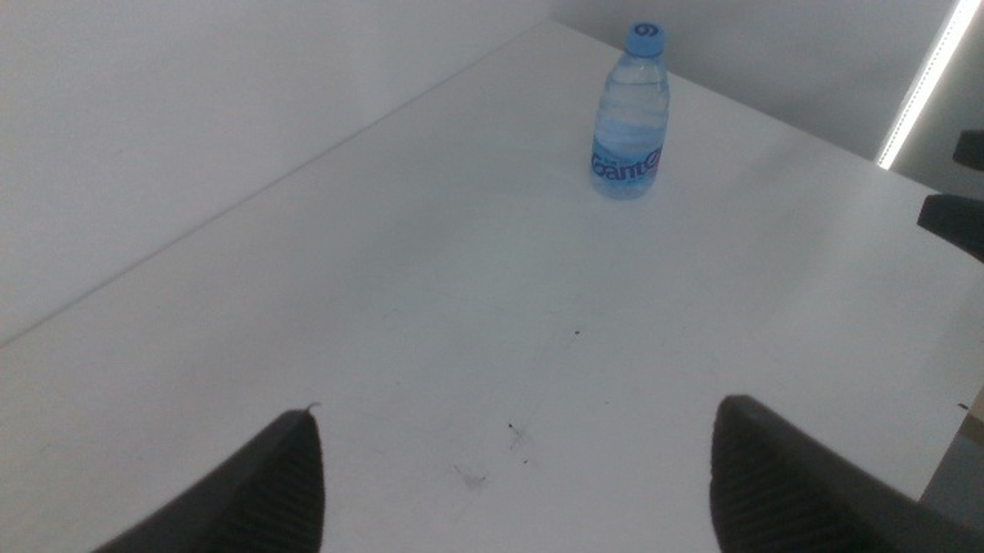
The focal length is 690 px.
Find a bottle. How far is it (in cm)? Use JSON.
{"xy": [634, 106], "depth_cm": 59.2}
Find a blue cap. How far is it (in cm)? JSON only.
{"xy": [648, 36], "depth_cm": 56.3}
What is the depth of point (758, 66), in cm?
85.4
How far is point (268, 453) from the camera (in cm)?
9.7
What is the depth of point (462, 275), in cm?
62.1
